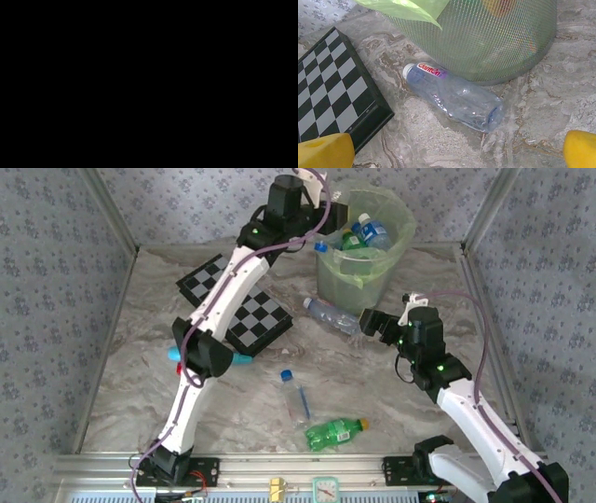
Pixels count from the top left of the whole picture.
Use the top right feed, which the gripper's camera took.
**tcp to the checkered board at (330, 89) along the approach axis, how far
Use millimeters. Answer in a sentence.**
It's 302 millimetres.

**left or right of the gripper, the checkered board at (330, 89)? Answer in a sentence.**
The answer is left.

